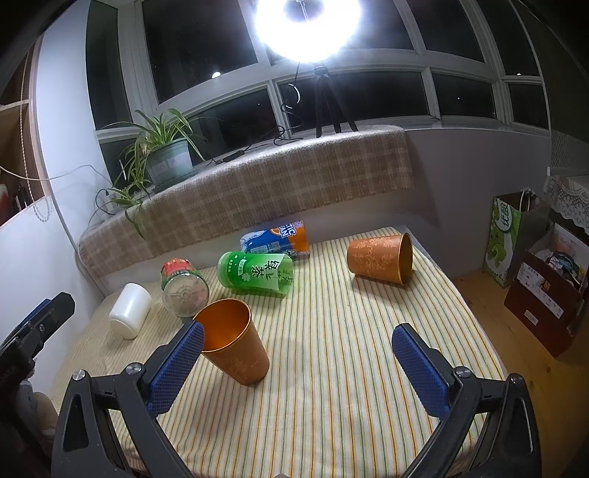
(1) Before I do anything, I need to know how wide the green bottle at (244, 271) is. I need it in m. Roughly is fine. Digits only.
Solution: 0.06
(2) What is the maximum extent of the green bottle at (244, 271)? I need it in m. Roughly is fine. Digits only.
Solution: 0.13
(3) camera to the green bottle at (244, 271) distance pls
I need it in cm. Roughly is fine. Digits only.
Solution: 35
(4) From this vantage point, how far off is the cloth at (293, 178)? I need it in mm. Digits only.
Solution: 426
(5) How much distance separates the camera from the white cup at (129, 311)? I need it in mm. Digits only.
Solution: 336
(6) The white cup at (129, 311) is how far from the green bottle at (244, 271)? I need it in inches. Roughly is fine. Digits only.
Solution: 10
